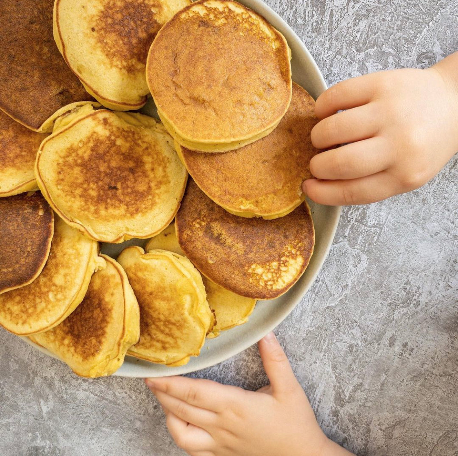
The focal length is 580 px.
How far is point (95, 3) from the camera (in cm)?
28.6
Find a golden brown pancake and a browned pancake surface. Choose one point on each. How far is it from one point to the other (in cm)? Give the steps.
Golden brown pancake: at (112, 175), depth ~ 30.3 cm
Browned pancake surface: at (245, 245), depth ~ 30.8 cm
Offset across the image ~ 7.9 cm
Depth offset = 30.8 - 30.3 = 0.5 cm
Distance = sqrt(offset across the image**2 + depth offset**2) = sqrt(7.9**2 + 0.5**2) = 7.9 cm
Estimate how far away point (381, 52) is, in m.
0.327
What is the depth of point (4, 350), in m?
0.364
